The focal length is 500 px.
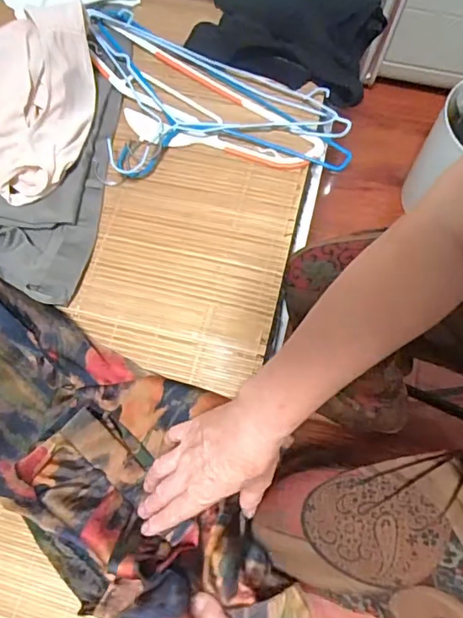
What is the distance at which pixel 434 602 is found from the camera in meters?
0.400

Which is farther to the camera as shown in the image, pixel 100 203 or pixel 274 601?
pixel 100 203

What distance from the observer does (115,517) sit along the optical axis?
47.8 centimetres

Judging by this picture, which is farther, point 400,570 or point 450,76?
point 450,76

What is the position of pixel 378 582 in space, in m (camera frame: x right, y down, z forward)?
(0.115, 0.216, 0.411)

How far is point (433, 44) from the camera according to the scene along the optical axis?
1.048 meters

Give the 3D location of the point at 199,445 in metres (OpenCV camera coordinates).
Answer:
(-0.028, 0.118, 0.440)

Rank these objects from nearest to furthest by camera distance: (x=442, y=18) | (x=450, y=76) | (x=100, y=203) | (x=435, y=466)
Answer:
1. (x=435, y=466)
2. (x=100, y=203)
3. (x=442, y=18)
4. (x=450, y=76)

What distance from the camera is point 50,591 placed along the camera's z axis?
0.477 metres

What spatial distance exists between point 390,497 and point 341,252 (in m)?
0.248

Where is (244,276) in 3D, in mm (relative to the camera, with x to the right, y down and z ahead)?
(14, -38, 590)

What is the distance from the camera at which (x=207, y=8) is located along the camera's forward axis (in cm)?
74.9

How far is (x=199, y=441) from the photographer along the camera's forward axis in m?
0.440

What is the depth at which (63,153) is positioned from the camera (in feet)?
1.961

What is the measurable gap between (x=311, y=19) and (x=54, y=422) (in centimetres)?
61.7

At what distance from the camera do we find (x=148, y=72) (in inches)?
27.71

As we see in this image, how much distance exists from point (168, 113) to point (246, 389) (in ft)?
1.393

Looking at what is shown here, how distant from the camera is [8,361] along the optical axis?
54.1 cm

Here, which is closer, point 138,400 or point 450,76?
point 138,400

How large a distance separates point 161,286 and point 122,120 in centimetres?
25.4

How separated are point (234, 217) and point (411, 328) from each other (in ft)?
1.010

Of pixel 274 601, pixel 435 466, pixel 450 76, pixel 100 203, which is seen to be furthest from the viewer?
pixel 450 76

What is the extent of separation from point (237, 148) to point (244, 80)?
117 mm
